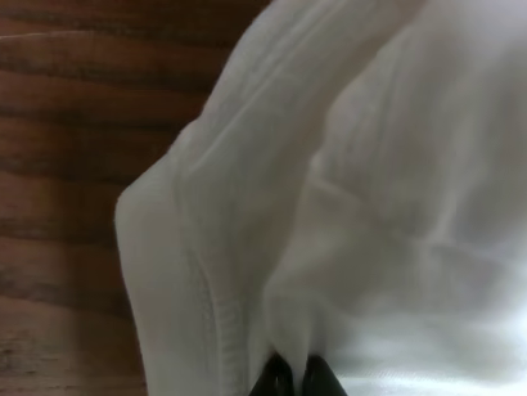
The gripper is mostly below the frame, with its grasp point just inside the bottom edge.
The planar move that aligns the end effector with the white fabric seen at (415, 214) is 2.6 cm right and 3.6 cm up.
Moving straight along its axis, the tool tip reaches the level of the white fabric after 1.1 cm.
